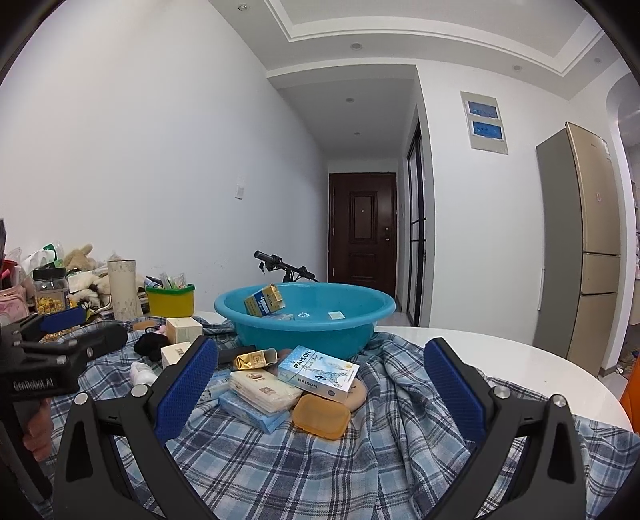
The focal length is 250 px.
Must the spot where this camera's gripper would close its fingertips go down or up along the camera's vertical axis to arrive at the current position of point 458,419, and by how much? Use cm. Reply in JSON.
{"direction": "down", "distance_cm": 2.0}

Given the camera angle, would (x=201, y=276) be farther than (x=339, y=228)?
No

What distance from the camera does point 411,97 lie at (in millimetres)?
1780

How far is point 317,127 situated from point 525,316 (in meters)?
3.055

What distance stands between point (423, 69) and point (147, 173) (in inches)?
76.31

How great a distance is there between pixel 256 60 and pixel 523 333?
2.916m

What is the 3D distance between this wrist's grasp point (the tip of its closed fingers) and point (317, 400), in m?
0.156

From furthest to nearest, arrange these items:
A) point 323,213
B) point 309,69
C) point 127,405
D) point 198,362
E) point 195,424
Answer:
point 323,213 → point 309,69 → point 195,424 → point 198,362 → point 127,405

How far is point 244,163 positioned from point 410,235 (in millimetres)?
2334

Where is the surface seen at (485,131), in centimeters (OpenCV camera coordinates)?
(117.7, -95.9, 124.2)

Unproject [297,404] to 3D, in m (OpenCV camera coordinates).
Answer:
(-0.025, 0.156, 0.250)

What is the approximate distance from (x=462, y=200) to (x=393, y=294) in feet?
9.460

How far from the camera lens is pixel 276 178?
6.625 feet

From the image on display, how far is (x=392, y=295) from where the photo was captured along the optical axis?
4.094 metres

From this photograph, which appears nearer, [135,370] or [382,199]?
[135,370]

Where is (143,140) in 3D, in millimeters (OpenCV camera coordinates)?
(-686, -497, 682)

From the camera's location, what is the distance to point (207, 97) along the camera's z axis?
986mm

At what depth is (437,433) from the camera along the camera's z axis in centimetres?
17.9

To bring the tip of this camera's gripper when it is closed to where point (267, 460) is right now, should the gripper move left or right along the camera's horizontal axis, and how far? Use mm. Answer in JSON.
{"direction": "left", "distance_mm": 49}

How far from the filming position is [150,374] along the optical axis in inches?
9.16

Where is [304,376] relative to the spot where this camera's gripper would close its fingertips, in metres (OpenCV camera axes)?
(-0.017, 0.086, 0.129)

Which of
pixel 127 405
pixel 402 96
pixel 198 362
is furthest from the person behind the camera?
pixel 402 96

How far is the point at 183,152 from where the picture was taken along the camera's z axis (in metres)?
0.932

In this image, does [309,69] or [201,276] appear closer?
[201,276]

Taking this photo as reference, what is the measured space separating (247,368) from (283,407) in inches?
2.82

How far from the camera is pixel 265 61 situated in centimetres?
146.1

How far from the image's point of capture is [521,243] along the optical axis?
1273 millimetres
